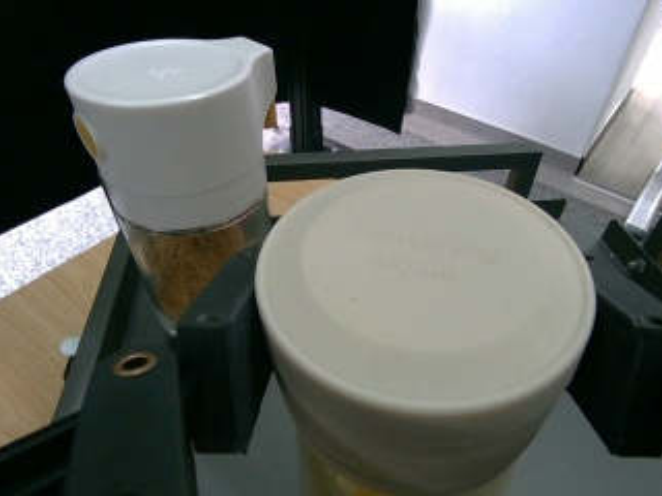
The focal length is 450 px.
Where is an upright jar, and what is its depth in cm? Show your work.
Pixel: (427, 311)
Edges: (267, 332), (590, 332)
Size in the image = 590 - 267 = 323 px
Physical size: about 4.7 cm
Distance = focal length * physical size / size in the image = 450 * 4.7 / 323 = 6.5 cm
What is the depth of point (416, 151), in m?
0.262
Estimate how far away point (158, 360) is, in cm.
6.5
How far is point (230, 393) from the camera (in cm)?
6.8
